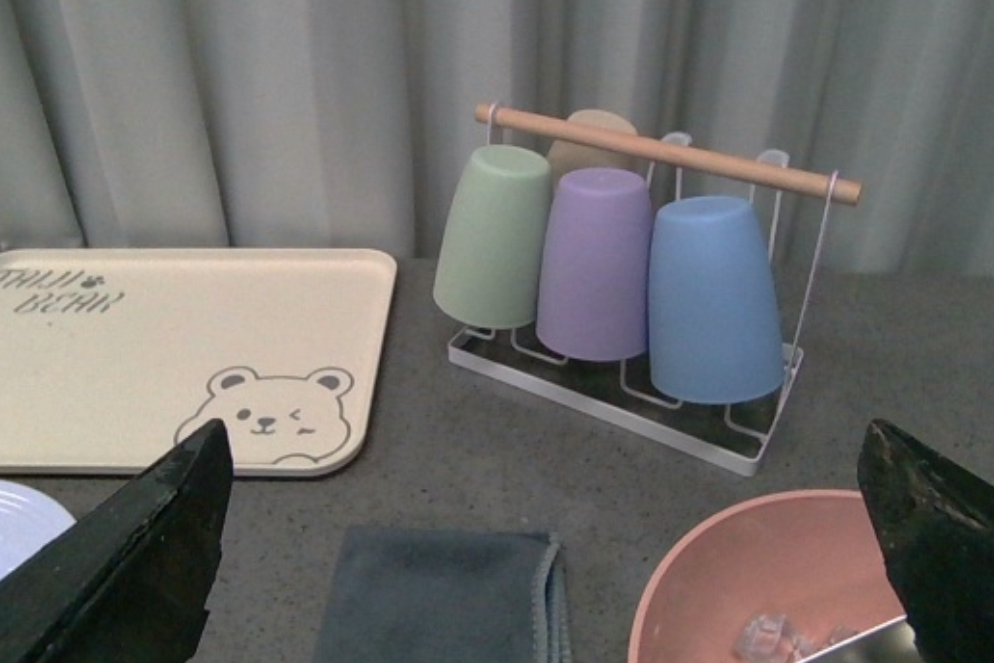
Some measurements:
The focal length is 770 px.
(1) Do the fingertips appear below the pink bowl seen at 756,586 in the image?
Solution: No.
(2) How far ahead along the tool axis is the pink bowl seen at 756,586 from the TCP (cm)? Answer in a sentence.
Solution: The approach-axis offset between the TCP and the pink bowl seen at 756,586 is 14.9 centimeters.
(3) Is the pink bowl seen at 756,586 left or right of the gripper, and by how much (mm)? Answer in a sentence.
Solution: The left/right displacement of the pink bowl seen at 756,586 relative to the tool tip is 121 millimeters right.
